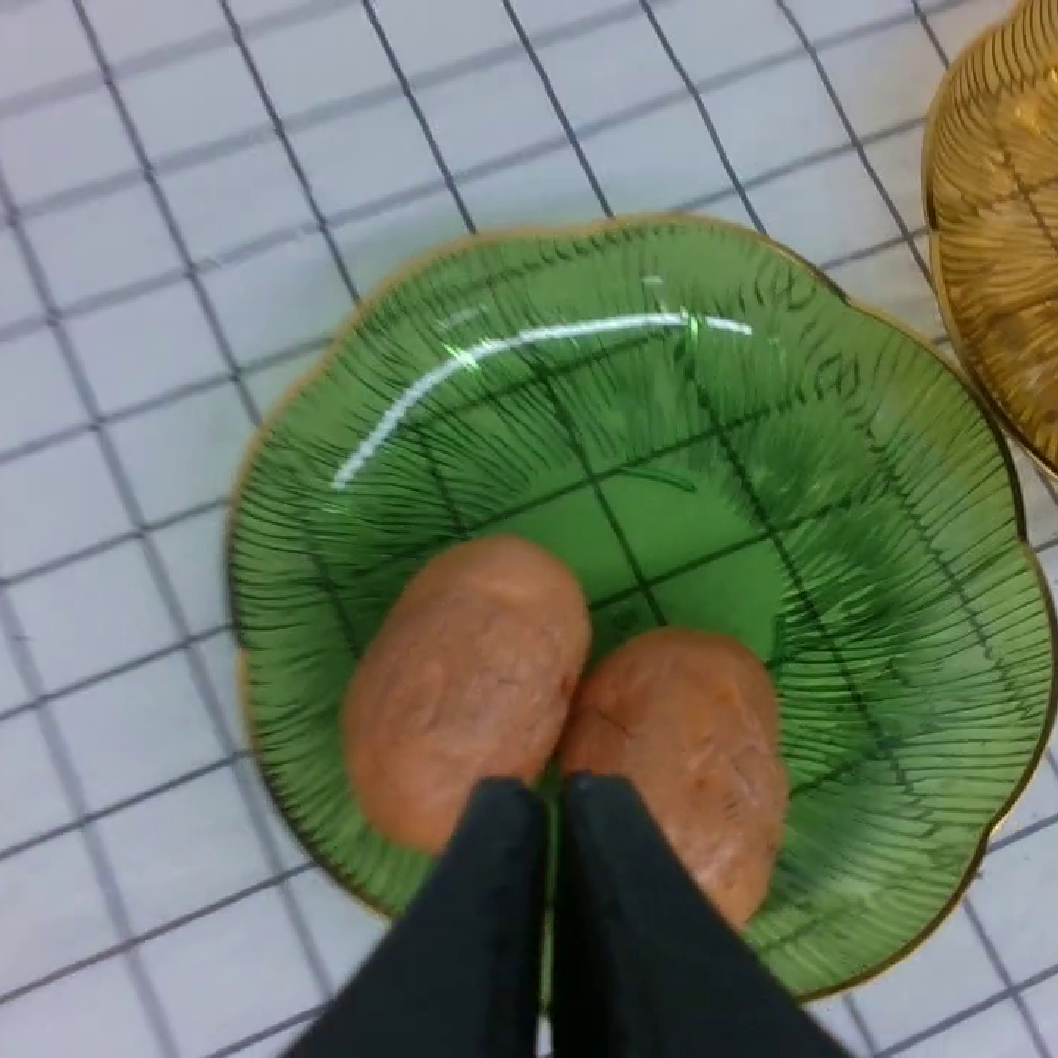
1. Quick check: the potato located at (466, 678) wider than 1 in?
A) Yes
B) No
A
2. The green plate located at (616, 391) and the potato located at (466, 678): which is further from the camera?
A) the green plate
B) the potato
A
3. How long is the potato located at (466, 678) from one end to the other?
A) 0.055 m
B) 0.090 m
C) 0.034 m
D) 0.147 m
B
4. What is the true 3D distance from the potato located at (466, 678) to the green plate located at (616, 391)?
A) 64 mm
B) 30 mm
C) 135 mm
C
